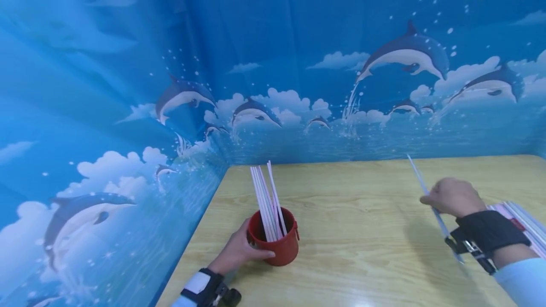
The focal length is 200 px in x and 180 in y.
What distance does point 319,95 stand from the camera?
0.533 meters

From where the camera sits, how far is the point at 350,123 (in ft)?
1.925

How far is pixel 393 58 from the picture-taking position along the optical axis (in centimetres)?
45.3

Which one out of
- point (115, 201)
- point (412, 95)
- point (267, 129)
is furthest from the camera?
point (267, 129)

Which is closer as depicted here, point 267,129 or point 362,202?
point 362,202

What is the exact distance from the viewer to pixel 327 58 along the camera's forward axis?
46.2 centimetres

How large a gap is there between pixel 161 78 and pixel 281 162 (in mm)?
469

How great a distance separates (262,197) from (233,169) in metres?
0.316

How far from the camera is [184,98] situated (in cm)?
54.0

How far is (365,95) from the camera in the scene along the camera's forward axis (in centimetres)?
51.7

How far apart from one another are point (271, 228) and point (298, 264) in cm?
10.7

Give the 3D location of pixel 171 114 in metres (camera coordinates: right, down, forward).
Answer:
(-0.269, -0.112, 0.529)

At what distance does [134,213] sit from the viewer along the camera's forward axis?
0.424 m

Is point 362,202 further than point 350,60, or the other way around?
point 362,202

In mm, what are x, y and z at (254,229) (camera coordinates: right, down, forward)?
(-42, 184, 445)

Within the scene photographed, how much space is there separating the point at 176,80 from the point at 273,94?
0.806ft

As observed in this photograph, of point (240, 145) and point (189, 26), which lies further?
point (240, 145)

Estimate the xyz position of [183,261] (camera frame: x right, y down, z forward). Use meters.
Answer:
(-0.221, 0.290, 0.492)

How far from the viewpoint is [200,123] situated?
611 millimetres

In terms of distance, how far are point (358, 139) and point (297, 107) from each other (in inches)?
9.11

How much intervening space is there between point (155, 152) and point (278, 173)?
0.386m

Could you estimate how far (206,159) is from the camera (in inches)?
26.54

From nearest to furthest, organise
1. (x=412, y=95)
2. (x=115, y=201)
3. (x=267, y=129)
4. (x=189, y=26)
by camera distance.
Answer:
(x=115, y=201) < (x=189, y=26) < (x=412, y=95) < (x=267, y=129)
